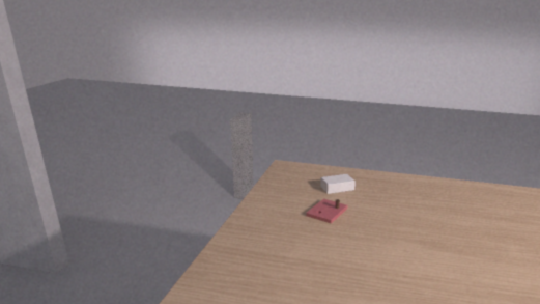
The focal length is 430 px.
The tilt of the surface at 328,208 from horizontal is 0°.
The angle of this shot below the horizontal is 21°.
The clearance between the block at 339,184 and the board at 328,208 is 4.2cm.
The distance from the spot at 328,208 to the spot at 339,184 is 10.1cm.
